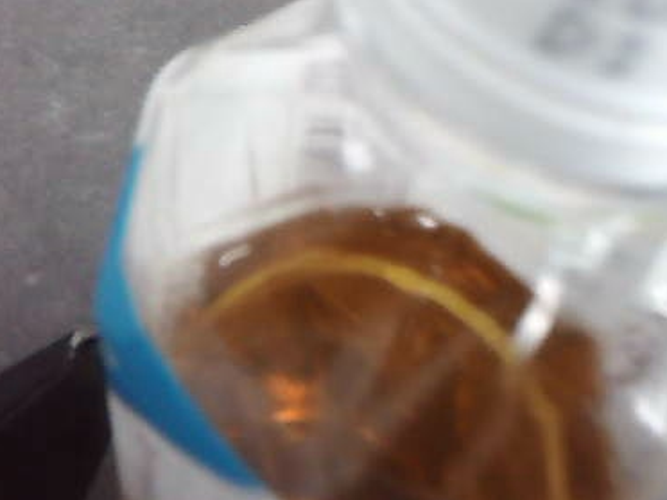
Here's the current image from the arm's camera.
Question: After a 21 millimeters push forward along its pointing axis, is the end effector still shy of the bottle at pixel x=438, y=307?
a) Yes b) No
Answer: b

